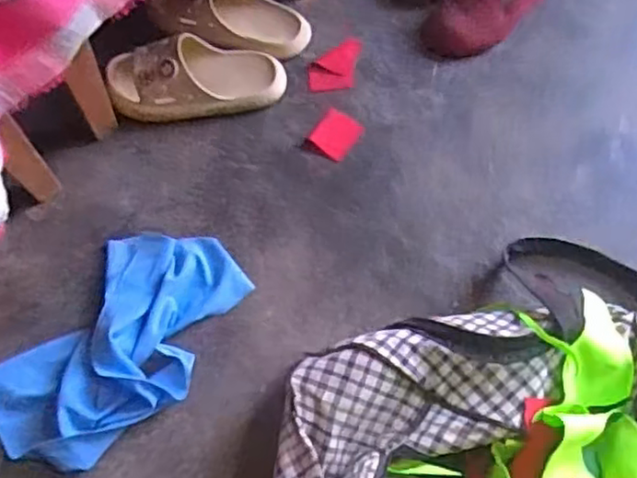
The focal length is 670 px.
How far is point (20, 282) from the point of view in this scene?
740 mm

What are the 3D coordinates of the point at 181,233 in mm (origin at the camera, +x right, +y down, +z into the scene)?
(-158, -6, 775)

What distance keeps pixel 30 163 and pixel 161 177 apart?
0.146 m

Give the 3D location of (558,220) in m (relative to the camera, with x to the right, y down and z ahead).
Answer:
(0.284, -0.022, 0.792)

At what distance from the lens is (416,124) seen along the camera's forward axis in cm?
83.8

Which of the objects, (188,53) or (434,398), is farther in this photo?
(188,53)

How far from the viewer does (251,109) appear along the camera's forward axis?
84.3 centimetres

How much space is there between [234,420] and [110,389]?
132 millimetres

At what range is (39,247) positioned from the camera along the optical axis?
75.9 cm

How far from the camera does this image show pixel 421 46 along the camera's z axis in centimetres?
89.7

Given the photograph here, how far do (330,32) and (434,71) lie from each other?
15.2cm

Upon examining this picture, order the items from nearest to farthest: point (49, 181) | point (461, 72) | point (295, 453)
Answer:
point (295, 453) → point (49, 181) → point (461, 72)

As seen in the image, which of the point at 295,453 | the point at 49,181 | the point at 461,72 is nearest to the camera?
the point at 295,453

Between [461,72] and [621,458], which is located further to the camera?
[461,72]

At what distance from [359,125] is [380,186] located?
9.1 centimetres

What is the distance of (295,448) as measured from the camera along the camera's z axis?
61.2 cm

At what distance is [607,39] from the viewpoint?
35.97 inches

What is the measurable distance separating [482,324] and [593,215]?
0.234m

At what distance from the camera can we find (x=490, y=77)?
877 millimetres

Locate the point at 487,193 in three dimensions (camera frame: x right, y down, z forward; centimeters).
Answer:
(20.4, -5.5, 80.6)

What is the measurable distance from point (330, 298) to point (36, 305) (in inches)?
12.72

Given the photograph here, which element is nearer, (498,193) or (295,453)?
(295,453)

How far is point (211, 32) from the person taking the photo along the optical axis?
0.843m
